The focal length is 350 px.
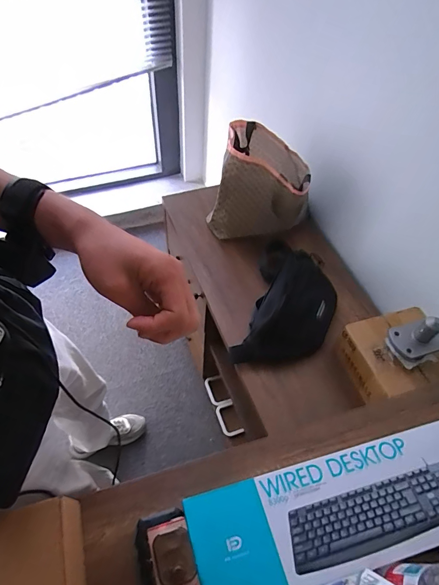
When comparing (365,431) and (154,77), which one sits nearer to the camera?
(365,431)

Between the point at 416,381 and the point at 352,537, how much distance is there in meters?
0.334

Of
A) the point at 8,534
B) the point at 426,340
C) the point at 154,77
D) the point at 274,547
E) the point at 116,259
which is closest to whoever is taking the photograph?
the point at 116,259

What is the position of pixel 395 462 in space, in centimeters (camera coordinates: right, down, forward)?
(27.3, 26.5, 53.9)

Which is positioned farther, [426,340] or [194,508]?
[426,340]

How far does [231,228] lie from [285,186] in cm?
21.1

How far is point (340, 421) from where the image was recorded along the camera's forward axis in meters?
0.624

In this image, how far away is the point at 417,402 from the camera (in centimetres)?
64.7

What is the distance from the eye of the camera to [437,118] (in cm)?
63.9

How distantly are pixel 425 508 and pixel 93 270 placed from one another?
56.9cm

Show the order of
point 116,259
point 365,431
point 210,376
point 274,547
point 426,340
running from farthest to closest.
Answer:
point 210,376 > point 426,340 > point 365,431 > point 274,547 > point 116,259

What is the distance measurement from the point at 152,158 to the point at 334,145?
3.497 feet

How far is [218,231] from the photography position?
3.360 ft

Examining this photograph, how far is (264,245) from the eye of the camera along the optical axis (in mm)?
974

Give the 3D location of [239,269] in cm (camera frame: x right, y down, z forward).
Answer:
(5.4, -6.0, 96.0)

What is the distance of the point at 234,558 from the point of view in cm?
45.2

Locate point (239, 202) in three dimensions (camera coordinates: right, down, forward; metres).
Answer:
(0.053, -0.237, 0.960)

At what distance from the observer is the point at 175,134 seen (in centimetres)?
182.1

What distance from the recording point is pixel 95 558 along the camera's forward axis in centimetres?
47.4

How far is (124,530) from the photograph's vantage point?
497mm

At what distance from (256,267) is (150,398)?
2.423 ft

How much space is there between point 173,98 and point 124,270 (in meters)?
1.686

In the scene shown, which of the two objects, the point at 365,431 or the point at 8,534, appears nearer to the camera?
the point at 8,534
